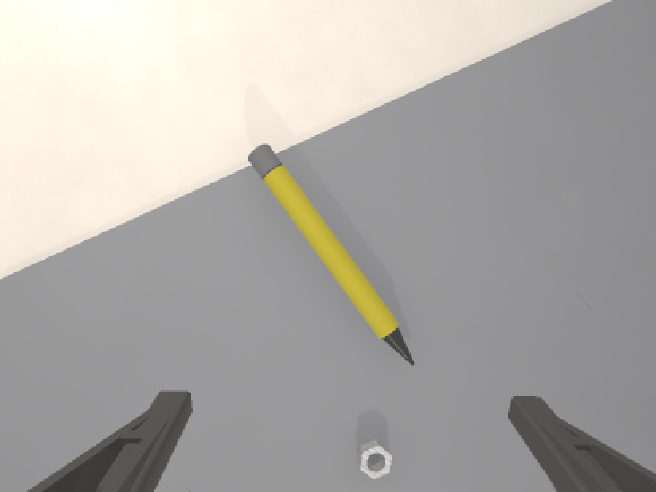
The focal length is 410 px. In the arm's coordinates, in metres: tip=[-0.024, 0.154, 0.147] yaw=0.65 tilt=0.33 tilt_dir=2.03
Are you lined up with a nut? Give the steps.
Nut: pixel (379, 467)
Spot straight below the gripper: (322, 342)
Offset right in the picture ~ 0.032 m
Offset up in the picture ~ -0.067 m
Picture right, in the arm's axes = (cos(yaw), sin(yaw)) = (cos(0.65), sin(0.65)) = (0.796, 0.605)
Picture up, in the arm's axes = (-sin(yaw), cos(yaw)) = (-0.605, 0.796)
Move = offset right * picture right + offset up * picture up = 0.032 * (0.796, 0.605) + (-0.067) * (-0.605, 0.796) = (0.066, -0.034) m
Goal = tip + move = (-0.024, 0.154) + (0.066, -0.034) = (0.042, 0.120) m
Distance to move = sqrt(0.066**2 + (-0.034)**2) = 0.074 m
Lined up (within 0.02 m)? 0.074 >= 0.02, so no
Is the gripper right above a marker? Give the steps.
Marker: pixel (328, 247)
Spot straight below the gripper: (322, 342)
Offset right in the picture ~ 0.001 m
Offset up in the picture ~ 0.052 m
Picture right, in the arm's axes = (cos(yaw), sin(yaw)) = (cos(0.65), sin(0.65)) = (0.796, 0.605)
Picture up, in the arm's axes = (-sin(yaw), cos(yaw)) = (-0.605, 0.796)
Move = offset right * picture right + offset up * picture up = 0.001 * (0.796, 0.605) + 0.052 * (-0.605, 0.796) = (-0.031, 0.042) m
Goal = tip + move = (-0.024, 0.154) + (-0.031, 0.042) = (-0.055, 0.196) m
Distance to move = sqrt((-0.031)**2 + 0.042**2) = 0.052 m
Lined up (within 0.02 m)? 0.052 >= 0.02, so no
